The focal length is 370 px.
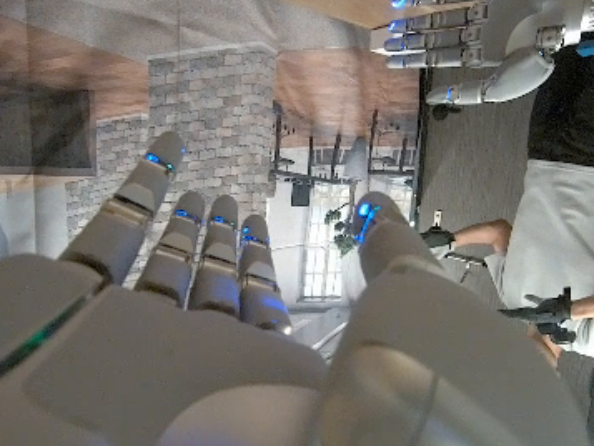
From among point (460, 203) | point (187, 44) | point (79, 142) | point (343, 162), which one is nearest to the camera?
point (79, 142)

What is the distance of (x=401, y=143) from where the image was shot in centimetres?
114.8

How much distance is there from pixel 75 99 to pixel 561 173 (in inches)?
53.73

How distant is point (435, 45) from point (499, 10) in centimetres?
7.5

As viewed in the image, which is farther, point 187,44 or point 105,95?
point 187,44

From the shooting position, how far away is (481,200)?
2038mm

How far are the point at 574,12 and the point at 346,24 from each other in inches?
23.49

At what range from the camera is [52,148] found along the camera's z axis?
0.535m

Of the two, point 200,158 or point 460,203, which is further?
point 460,203

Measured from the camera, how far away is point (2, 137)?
1.627 feet

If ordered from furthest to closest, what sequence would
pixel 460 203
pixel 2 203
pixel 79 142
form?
pixel 460 203 → pixel 79 142 → pixel 2 203

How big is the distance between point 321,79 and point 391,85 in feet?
0.914

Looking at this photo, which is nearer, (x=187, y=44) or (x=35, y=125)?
(x=35, y=125)

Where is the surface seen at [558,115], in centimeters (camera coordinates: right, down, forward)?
(87.0, -33.2, 125.5)

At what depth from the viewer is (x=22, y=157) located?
51.4 centimetres

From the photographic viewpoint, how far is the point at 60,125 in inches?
21.14

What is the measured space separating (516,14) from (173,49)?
0.509m

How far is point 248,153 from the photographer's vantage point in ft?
2.579

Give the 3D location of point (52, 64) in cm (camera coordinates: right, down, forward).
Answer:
(-35.2, -21.2, 52.1)

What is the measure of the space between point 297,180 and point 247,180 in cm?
14.8

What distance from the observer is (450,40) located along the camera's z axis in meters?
0.452

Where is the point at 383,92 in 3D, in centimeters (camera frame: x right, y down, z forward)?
(24.2, -34.0, 104.3)

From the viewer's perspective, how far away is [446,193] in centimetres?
218.2
